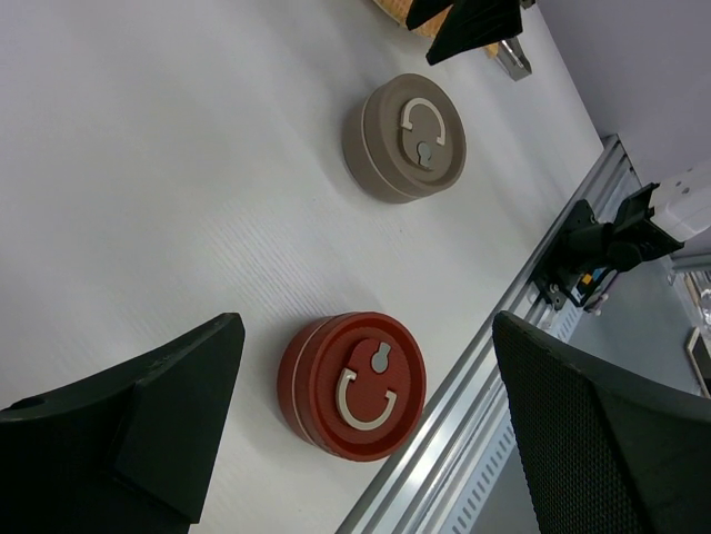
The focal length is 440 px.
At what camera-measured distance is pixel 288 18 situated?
0.414m

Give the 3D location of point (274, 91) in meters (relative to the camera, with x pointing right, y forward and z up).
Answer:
(-0.079, 0.396, 0.161)

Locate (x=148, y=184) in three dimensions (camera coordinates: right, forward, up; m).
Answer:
(-0.160, 0.323, 0.063)

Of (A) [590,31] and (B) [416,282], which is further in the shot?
(A) [590,31]

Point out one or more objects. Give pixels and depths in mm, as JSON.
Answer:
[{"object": "taupe tin", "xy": [408, 136], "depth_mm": 401}, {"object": "red tin", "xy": [353, 384], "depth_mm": 333}, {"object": "aluminium rail", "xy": [489, 389], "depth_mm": 511}]

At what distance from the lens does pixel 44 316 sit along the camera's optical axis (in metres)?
0.277

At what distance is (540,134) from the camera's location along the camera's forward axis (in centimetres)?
65.0

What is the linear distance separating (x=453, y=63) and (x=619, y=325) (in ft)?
1.627

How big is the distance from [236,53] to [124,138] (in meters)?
0.128

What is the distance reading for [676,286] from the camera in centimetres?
86.6

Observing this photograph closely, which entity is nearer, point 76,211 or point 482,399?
point 76,211

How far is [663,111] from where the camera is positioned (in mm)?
734

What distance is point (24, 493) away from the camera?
6.0 centimetres

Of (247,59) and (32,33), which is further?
(247,59)

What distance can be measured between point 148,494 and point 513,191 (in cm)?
58.3

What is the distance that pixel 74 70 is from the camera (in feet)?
0.997

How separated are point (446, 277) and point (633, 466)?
428mm

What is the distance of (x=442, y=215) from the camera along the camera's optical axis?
1.654ft
